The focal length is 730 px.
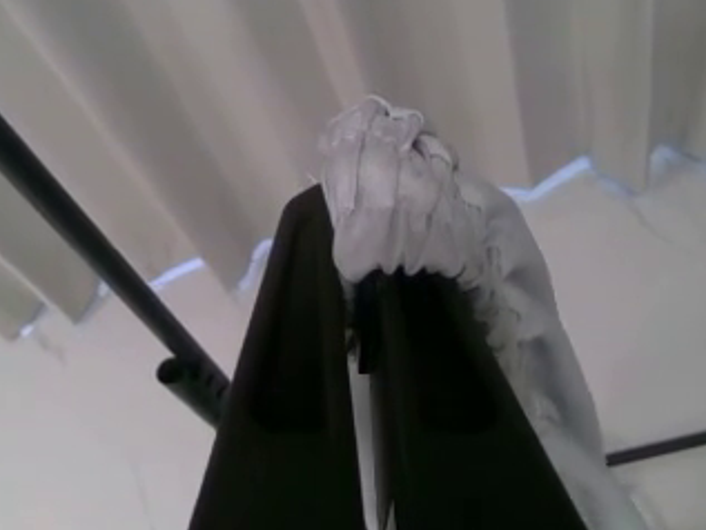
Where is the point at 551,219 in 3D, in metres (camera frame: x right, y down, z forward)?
(0.381, -0.092, 1.445)

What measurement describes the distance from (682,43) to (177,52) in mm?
814

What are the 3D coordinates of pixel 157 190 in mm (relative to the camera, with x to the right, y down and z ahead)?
(-359, -137, 1290)

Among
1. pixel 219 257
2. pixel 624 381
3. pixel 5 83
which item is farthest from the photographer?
pixel 219 257

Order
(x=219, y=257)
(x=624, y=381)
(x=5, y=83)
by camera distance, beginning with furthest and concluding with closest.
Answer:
(x=219, y=257) → (x=624, y=381) → (x=5, y=83)

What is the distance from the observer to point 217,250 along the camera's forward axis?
146.0 centimetres

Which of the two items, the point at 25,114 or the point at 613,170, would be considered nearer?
the point at 25,114

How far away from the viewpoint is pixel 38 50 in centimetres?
101.9

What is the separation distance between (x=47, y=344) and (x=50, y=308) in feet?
0.302

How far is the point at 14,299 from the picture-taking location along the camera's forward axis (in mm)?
1545

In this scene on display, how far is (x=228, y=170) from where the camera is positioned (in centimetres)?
137.6

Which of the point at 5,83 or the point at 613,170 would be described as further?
the point at 613,170

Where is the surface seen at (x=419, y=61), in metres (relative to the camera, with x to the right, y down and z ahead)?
(0.110, -0.342, 1.205)

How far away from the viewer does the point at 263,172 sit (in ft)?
4.555

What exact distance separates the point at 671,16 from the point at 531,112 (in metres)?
0.268

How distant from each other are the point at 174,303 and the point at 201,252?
184 mm

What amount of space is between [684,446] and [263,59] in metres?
0.890

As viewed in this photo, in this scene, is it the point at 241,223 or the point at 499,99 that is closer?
the point at 499,99

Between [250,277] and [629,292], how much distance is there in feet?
2.386

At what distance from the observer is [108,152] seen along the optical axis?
124.7 cm

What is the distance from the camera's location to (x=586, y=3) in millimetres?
1144

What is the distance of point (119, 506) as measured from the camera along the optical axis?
1.339m

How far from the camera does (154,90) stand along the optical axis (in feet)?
3.850
